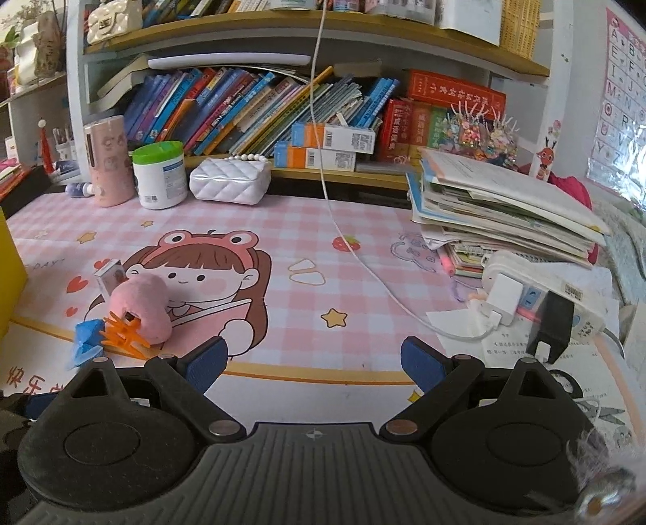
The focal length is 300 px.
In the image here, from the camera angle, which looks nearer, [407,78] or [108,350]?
[108,350]

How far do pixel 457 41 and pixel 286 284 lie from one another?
1.583 ft

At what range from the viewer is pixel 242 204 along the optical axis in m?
0.488

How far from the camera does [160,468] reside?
0.040m

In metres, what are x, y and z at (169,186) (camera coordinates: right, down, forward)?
(-0.237, -0.135, 0.450)

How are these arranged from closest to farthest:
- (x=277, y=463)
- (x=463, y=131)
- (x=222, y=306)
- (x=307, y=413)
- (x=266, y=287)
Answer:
1. (x=277, y=463)
2. (x=307, y=413)
3. (x=222, y=306)
4. (x=266, y=287)
5. (x=463, y=131)

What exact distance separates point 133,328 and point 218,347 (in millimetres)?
147

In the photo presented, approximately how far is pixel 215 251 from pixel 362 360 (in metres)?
0.233

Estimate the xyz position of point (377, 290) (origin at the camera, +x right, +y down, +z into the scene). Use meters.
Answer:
(0.074, 0.025, 0.337)

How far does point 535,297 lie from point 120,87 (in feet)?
2.612

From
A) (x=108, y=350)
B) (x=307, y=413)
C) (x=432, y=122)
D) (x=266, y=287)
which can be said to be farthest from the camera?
(x=432, y=122)

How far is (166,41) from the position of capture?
0.454 metres

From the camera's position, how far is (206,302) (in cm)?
30.3

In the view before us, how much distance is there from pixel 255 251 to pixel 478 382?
0.335 m

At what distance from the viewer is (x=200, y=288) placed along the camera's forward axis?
0.320m

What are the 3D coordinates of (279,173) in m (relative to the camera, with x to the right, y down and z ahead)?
(-0.059, -0.172, 0.527)

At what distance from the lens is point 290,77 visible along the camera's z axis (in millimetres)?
495

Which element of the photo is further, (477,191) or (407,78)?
(407,78)

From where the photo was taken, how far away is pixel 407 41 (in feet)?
1.451

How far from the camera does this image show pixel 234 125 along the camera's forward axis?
0.549 meters

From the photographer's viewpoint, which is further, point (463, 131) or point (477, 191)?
point (463, 131)

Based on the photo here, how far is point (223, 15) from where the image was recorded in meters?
0.359

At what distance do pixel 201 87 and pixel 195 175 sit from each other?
220mm
